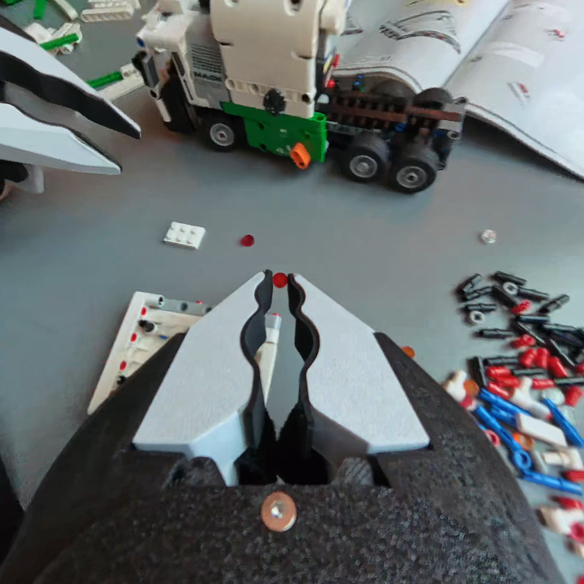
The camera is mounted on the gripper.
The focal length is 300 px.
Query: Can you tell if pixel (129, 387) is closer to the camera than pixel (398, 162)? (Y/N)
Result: Y
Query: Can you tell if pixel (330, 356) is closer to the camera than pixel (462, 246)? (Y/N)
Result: Y
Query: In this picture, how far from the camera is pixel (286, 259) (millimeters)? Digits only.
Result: 198
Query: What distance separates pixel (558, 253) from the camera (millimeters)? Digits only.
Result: 191
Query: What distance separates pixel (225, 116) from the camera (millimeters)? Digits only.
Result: 215
